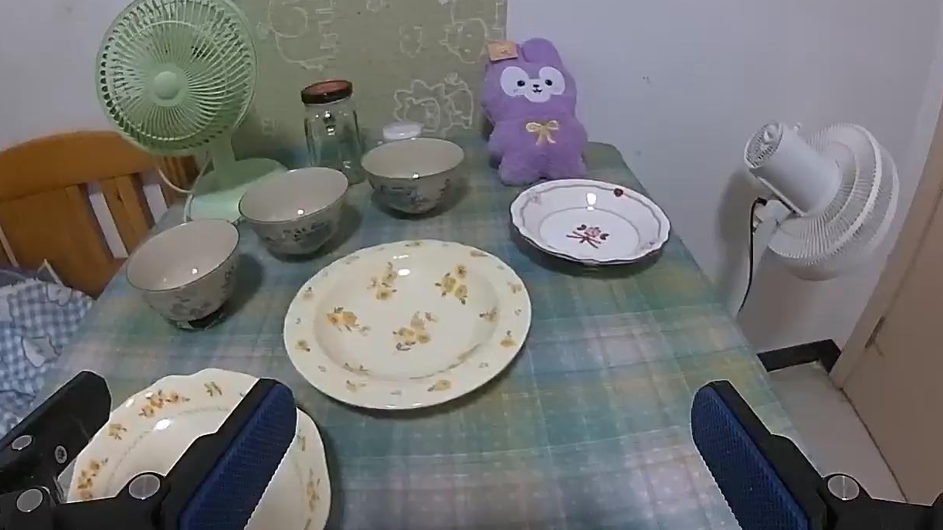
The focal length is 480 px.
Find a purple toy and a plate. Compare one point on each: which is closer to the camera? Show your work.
Purple toy: at (528, 100), depth ≈ 61.6 cm
Plate: at (404, 323), depth ≈ 41.1 cm
Depths: 41.1 < 61.6
Closer: plate
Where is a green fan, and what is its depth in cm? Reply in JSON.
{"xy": [177, 58], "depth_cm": 41.5}
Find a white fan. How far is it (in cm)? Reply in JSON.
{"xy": [833, 183], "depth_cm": 61.8}
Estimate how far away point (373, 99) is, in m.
0.709
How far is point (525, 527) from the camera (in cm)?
26.2
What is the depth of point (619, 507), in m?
0.269
